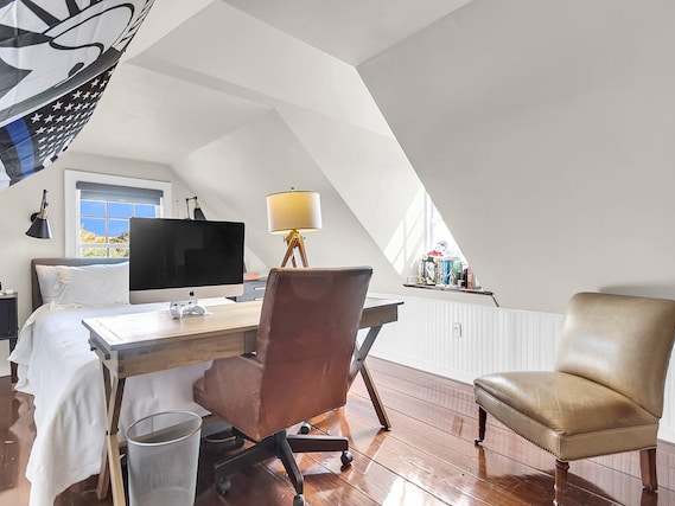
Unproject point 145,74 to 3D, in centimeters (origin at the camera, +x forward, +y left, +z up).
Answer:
(227, 116, 108)

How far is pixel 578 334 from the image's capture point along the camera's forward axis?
2180mm

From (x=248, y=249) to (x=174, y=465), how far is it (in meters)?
3.63

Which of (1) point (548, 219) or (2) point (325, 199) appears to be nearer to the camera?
(1) point (548, 219)

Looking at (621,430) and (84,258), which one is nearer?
(621,430)

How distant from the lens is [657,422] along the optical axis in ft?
5.87

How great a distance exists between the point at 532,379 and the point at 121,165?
13.6 feet

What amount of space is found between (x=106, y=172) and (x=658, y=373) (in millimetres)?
4588

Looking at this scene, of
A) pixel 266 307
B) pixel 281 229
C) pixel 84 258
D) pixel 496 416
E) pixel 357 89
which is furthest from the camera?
pixel 84 258

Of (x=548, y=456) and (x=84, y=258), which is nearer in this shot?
(x=548, y=456)

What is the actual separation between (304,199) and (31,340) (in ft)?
8.08

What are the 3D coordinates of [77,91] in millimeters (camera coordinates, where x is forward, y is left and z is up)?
(792, 553, 343)

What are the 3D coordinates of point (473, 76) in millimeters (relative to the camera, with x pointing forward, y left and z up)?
(1777, -620, 806)

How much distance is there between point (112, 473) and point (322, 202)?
96.9 inches

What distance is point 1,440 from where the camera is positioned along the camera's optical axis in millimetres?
2134

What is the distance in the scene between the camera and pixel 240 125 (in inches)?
123

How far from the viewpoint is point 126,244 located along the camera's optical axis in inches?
160

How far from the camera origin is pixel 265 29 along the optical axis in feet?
6.74

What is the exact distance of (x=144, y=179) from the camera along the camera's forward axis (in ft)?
13.5

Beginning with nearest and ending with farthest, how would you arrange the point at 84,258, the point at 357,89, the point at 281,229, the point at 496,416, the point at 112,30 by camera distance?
1. the point at 112,30
2. the point at 496,416
3. the point at 281,229
4. the point at 357,89
5. the point at 84,258

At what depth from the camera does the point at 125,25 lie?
0.58 meters

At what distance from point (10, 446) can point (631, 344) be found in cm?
331

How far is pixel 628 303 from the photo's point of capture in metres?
2.02
